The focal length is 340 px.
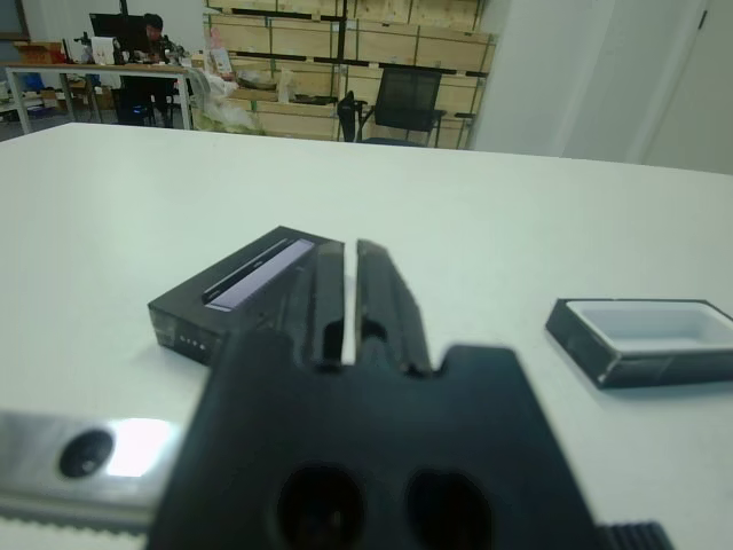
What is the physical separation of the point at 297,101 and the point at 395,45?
853 millimetres

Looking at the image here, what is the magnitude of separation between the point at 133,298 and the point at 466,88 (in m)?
2.975

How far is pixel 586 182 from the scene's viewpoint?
1.746ft

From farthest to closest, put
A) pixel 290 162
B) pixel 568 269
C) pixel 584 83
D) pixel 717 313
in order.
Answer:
pixel 584 83 > pixel 290 162 > pixel 568 269 > pixel 717 313

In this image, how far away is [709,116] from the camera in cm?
206.0

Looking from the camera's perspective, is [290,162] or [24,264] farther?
[290,162]

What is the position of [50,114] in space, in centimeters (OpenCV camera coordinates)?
(-332.6, -182.8, 372.2)

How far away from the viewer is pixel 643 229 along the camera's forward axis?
14.69 inches

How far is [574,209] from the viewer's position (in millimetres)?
414

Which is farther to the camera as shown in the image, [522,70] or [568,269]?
[522,70]

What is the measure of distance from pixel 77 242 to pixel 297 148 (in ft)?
1.333

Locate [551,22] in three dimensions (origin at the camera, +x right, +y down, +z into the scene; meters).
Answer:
(1.385, -1.719, 2.245)

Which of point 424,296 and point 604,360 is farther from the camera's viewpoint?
point 424,296

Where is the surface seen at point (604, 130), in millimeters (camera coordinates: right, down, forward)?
(1932, -1099, 2511)

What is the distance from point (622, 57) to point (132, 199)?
3200 mm

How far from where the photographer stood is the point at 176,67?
9.695 feet

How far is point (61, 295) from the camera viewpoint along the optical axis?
0.204m

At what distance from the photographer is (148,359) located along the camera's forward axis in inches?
6.60

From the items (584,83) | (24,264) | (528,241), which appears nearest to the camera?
(24,264)

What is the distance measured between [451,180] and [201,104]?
2766mm

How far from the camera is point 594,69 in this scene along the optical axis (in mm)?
2316

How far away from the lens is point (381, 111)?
246.4 cm

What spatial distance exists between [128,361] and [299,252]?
0.364 ft
